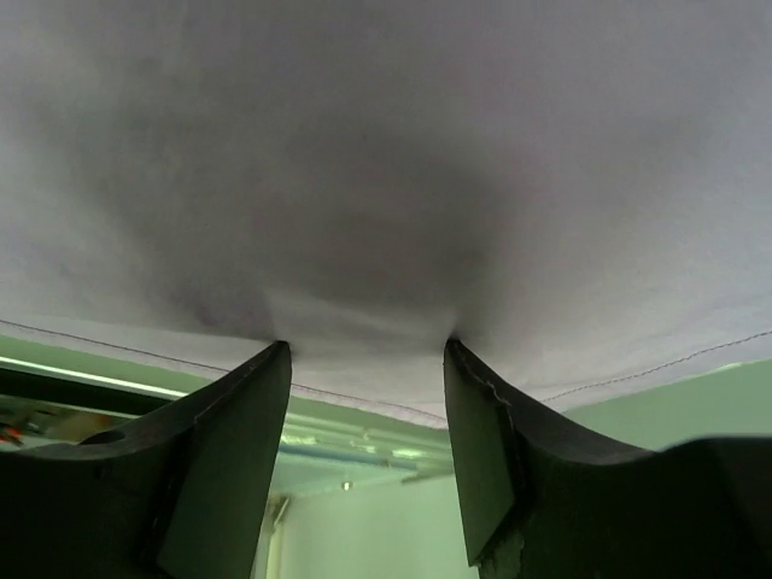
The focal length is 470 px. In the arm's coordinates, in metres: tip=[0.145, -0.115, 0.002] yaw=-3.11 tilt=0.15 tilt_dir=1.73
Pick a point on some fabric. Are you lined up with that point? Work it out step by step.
Fabric: pixel (357, 181)
Spot straight below the gripper: (366, 349)
Offset right in the picture ≈ 0.000 m
Offset up in the picture ≈ 0.072 m
Picture right, in the arm's axes = (cos(yaw), sin(yaw)) = (cos(-3.11), sin(-3.11)) = (-1.000, -0.032)
Picture up, in the arm's axes = (-sin(yaw), cos(yaw)) = (0.032, -1.000)
Move = offset right · picture right + offset up · picture up = 0.000 · (-1.000, -0.032) + 0.072 · (0.032, -1.000) = (0.002, -0.072) m
Target = tip + move = (0.145, -0.115) + (0.002, -0.072) = (0.147, -0.187) m
Distance to move = √(0.002² + (-0.072)²) = 0.072 m
Lined up (within 0.02 m)? 0.072 ≥ 0.02, so no
